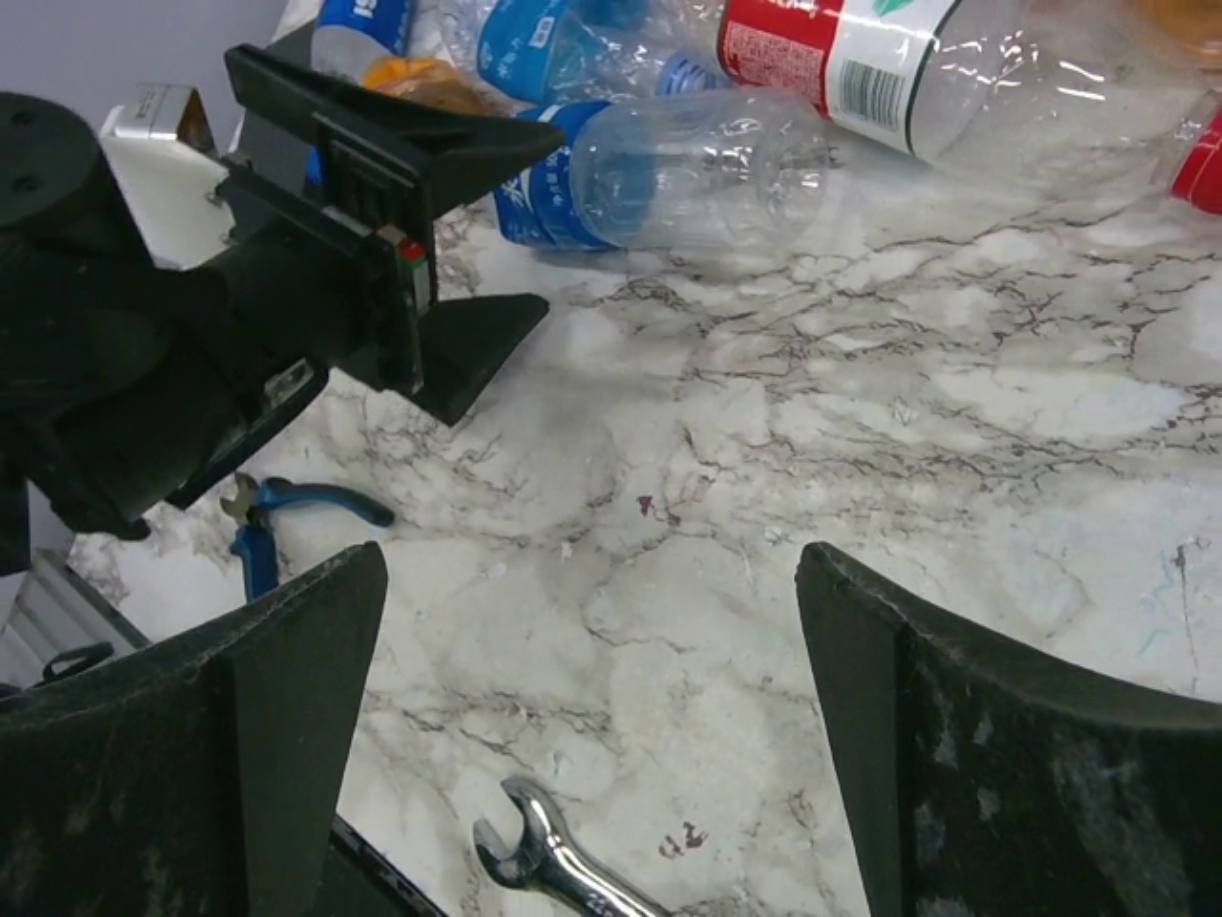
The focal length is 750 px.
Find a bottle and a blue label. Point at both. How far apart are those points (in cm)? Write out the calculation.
Bottle: at (722, 167), depth ≈ 33.1 cm
Blue label: at (537, 214), depth ≈ 35.3 cm
Offset in the image plane ≈ 8.6 cm
Depth offset = 35.3 - 33.1 = 2.2 cm
Straight-line distance = √(offset in the image plane² + depth offset²) = √(8.6² + 2.2²) = 8.9 cm
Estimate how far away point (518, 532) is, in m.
0.37
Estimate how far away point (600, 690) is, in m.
0.33
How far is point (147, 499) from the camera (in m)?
0.24
